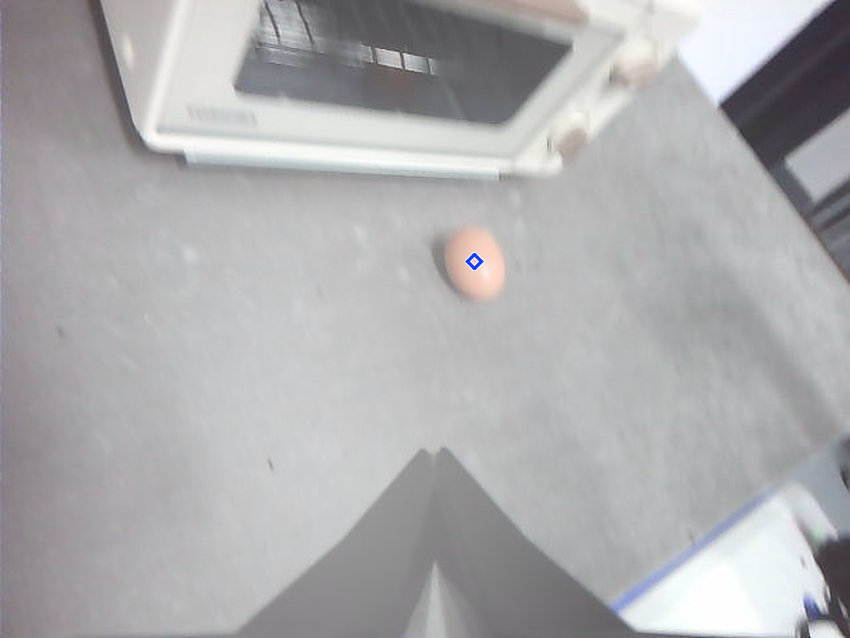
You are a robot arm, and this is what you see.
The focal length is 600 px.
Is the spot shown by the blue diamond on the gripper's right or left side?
right
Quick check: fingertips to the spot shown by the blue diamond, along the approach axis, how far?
approximately 32.8 centimetres
